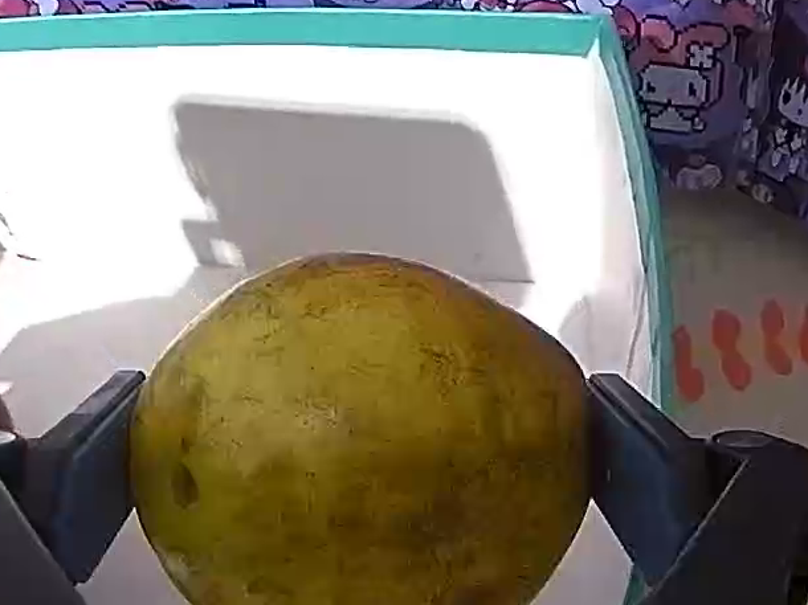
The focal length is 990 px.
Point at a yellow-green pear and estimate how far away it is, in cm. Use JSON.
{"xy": [359, 456], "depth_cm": 10.4}
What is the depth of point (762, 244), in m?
0.357
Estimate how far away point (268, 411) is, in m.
0.107
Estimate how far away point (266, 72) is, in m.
0.319
